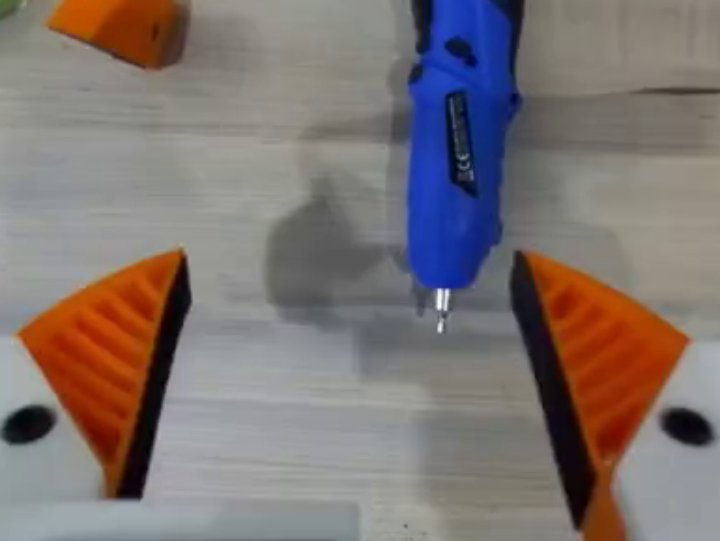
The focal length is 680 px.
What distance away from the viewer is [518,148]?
36.4cm

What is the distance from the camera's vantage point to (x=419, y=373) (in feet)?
1.262

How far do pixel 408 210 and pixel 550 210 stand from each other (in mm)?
85

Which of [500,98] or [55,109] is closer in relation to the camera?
[500,98]

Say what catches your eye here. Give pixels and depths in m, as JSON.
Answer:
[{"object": "blue screwdriver", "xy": [462, 120], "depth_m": 0.319}]

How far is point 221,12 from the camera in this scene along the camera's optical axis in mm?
353

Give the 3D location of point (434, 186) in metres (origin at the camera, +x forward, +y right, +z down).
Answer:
(0.326, 0.036, -0.040)

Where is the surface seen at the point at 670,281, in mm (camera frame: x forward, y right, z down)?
(376, 169, 6)

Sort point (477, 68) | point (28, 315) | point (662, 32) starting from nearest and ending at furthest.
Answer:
point (477, 68), point (662, 32), point (28, 315)

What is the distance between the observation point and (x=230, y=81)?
359 millimetres

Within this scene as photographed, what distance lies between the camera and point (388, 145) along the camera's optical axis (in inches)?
14.33

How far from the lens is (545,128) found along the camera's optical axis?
1.189ft

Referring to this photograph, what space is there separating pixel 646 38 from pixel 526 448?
231 mm

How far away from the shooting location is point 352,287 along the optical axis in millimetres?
377

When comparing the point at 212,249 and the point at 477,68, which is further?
the point at 212,249

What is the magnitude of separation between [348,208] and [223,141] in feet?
0.251

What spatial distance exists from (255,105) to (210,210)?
0.202 feet

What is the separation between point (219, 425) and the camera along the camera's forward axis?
39.0 centimetres
